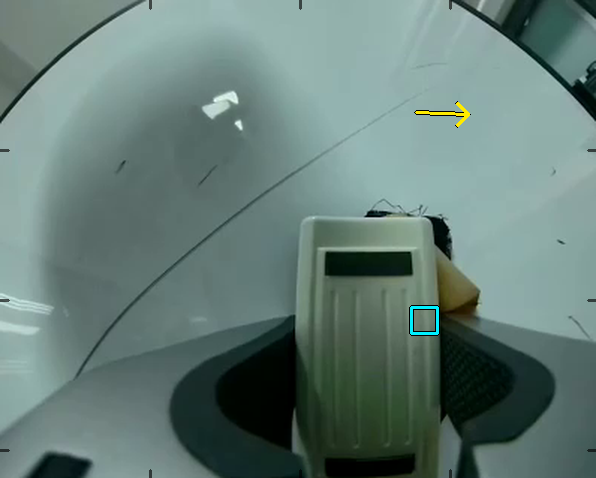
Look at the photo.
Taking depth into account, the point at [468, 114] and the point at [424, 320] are 0.165 meters apart.
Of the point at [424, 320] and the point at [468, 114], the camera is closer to the point at [424, 320].
